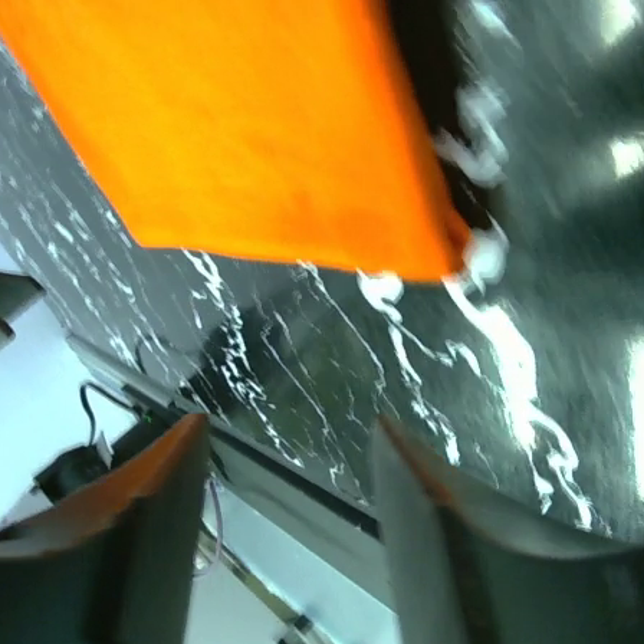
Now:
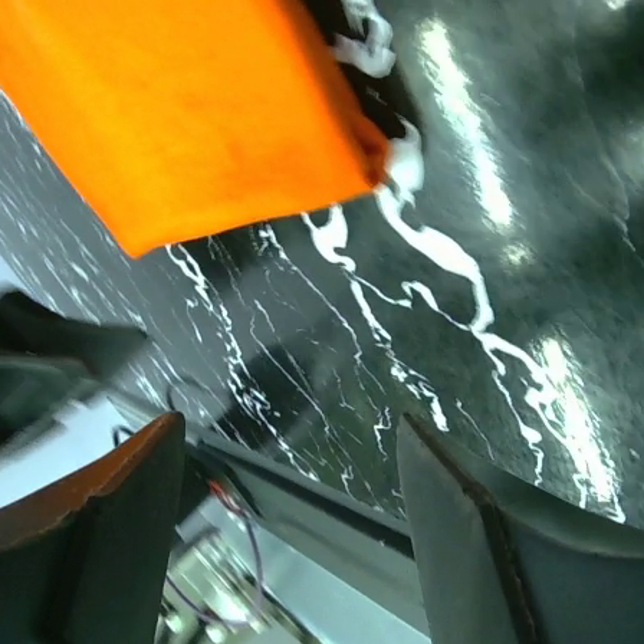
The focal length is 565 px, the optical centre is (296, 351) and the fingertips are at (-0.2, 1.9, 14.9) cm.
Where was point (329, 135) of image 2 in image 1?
[420, 224]
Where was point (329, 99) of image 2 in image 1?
[428, 196]
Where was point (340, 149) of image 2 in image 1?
[429, 238]
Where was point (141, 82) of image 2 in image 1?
[205, 112]
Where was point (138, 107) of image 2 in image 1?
[194, 130]
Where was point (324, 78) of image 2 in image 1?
[424, 171]
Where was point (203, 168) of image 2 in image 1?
[259, 207]
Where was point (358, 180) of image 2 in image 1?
[440, 268]
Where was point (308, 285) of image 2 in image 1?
[342, 318]
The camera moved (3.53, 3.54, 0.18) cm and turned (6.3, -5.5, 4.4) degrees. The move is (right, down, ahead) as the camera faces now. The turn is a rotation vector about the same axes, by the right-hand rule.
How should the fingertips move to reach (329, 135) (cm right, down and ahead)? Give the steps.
Match in image 1: (420, 224)
Lens distortion: small
With the camera's turn undone = (420, 224) rotated by (-6.3, 5.5, -4.4) degrees = (467, 274)
Parallax in y = 274 − 135 = 139 px
Pixels from centre = 274 − 351 = -77 px
Depth = (focal length × move down − pixels from centre × move ahead) ÷ parallax = (565 × 3.54 − (-77) × 0.18) ÷ 139 = (2000.1 − (-13.86)) ÷ 139 = 2013.96 ÷ 139 = 14.5 cm
Right of the camera = (x − centre x) × depth ÷ focal length = (329 − 296) × 14.5 ÷ 565 = 0.8 cm
Down from the camera = (y − centre y) × depth ÷ focal length = (135 − 351) × 14.5 ÷ 565 = -5.5 cm
Offset = (right, down, depth) − fingertips = (0.8, -5.5, 14.5) − (-0.2, 1.9, 14.9) = (1.0, -7.4, -0.4) cm
Is that point where the fingertips would close? no
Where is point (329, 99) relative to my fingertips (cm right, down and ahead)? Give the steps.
Match in image 1: (428, 196)
Lens distortion: small
With the camera's turn undone = (428, 196) rotated by (-6.3, 5.5, -4.4) degrees = (473, 246)
Parallax in y = 246 − 99 = 147 px
Pixels from centre = 246 − 351 = -105 px
Depth = (focal length × move down − pixels from centre × move ahead) ÷ parallax = (565 × 3.54 − (-105) × 0.18) ÷ 147 = (2000.1 − (-18.9)) ÷ 147 = 2019 ÷ 147 = 13.7 cm
Right of the camera = (x − centre x) × depth ÷ focal length = (329 − 296) × 13.7 ÷ 565 = 0.8 cm
Down from the camera = (y − centre y) × depth ÷ focal length = (99 − 351) × 13.7 ÷ 565 = -6.1 cm
Offset = (right, down, depth) − fingertips = (0.8, -6.1, 13.7) − (-0.2, 1.9, 14.9) = (1.0, -8.0, -1.2) cm
Is that point where the fingertips would close? no
